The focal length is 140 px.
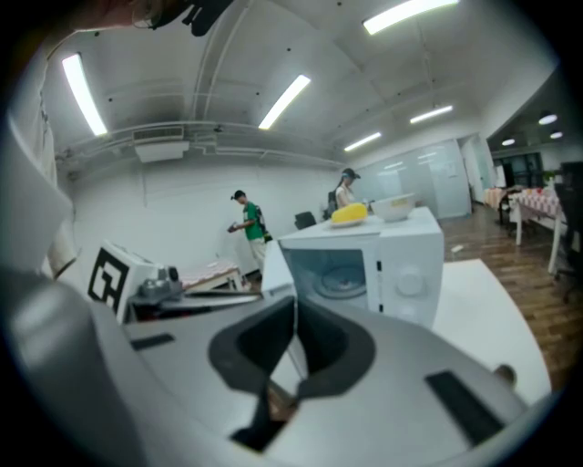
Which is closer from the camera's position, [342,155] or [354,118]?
[354,118]

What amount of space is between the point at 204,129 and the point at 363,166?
5.215 metres

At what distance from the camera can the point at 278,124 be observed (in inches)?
129.60

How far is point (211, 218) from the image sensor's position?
2676mm

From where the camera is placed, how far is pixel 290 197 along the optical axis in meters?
3.992

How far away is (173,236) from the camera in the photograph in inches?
85.74

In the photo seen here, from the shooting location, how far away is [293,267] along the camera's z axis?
504 millimetres

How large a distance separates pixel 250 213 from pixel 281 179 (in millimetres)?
2011

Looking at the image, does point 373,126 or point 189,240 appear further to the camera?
point 373,126

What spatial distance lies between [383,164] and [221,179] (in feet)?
16.828

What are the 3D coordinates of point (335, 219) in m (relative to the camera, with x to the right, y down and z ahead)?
(0.129, -0.033, 0.420)

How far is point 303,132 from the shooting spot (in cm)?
401.9

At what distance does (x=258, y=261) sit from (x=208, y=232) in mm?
1277

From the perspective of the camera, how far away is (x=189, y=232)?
7.818 ft

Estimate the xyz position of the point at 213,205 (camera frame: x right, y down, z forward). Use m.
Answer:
(-1.759, -0.528, 2.715)

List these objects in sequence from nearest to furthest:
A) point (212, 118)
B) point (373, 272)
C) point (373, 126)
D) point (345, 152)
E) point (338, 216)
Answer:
point (373, 272) → point (338, 216) → point (212, 118) → point (373, 126) → point (345, 152)

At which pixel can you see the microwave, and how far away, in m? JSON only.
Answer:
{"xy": [401, 264], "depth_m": 0.177}

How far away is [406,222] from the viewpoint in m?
0.227
